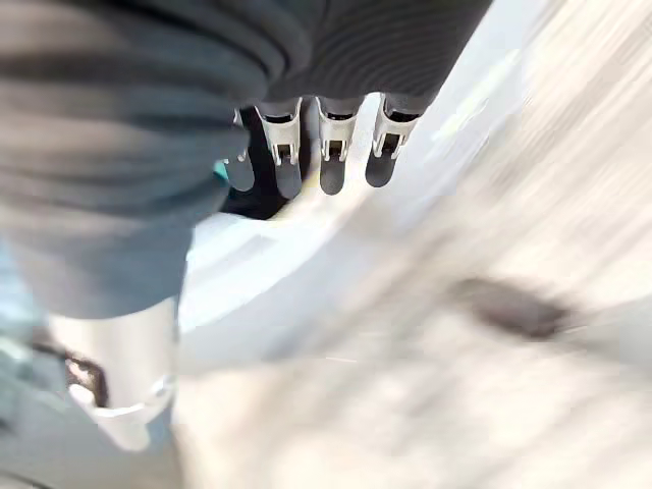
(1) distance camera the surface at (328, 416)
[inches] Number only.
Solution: 17.9
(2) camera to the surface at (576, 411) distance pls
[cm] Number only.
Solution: 34.4
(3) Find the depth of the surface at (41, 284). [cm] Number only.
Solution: 6.1
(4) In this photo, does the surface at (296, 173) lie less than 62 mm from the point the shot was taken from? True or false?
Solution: False.
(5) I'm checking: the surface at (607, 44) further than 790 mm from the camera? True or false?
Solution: False.
